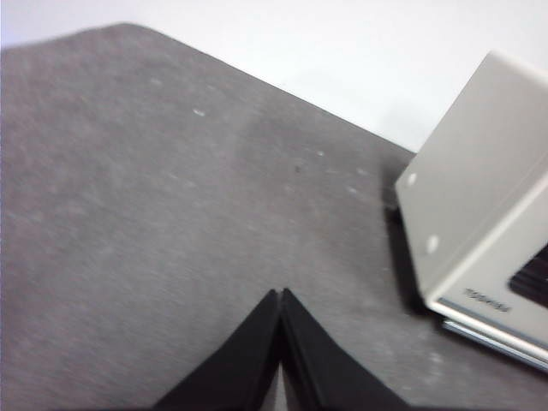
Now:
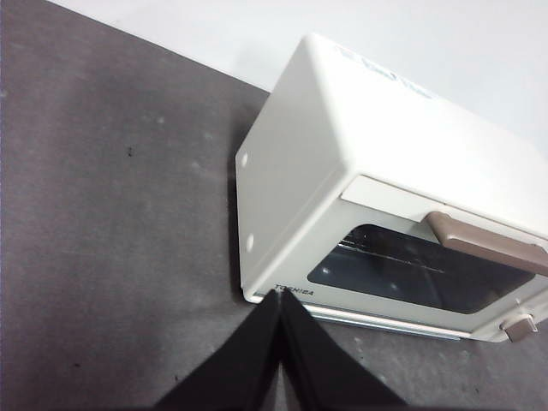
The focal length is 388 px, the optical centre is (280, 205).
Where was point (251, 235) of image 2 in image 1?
[433, 237]
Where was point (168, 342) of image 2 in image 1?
[344, 329]
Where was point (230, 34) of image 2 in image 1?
[382, 94]
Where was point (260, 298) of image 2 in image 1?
[443, 307]
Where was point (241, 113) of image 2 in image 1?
[389, 161]
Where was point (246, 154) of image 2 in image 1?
[413, 174]
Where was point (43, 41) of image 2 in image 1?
[229, 87]
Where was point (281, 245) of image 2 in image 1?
[485, 229]
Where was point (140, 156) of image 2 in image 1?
[306, 174]
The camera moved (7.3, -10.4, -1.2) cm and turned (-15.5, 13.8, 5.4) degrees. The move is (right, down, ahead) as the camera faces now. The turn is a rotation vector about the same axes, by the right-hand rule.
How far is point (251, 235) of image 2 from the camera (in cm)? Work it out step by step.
In image 1: (433, 237)
Lens distortion: small
Corrected for the turn = (433, 237) rotated by (15.5, -13.8, -5.4) degrees = (331, 122)
Disparity in y = 122 - 235 = -113 px
Pixels from centre = 122 - 205 = -83 px
Depth = (focal length * move down - pixels from centre * move ahead) / disparity = (388 * (-10.4) - (-83) * (-1.2)) / (-113) = (-4035.2 - 99.6) / (-113) = -4134.8 / (-113) = 36.6 cm
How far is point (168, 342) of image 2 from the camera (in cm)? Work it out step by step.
In image 1: (344, 329)
Lens distortion: small
Corrected for the turn = (344, 329) rotated by (15.5, -13.8, -5.4) degrees = (255, 217)
Disparity in y = 217 - 342 = -125 px
Pixels from centre = 217 - 205 = 12 px
Depth = (focal length * move down - pixels from centre * move ahead) / disparity = (388 * (-10.4) - 12 * (-1.2)) / (-125) = (-4035.2 - (-14.4)) / (-125) = -4020.8 / (-125) = 32.2 cm
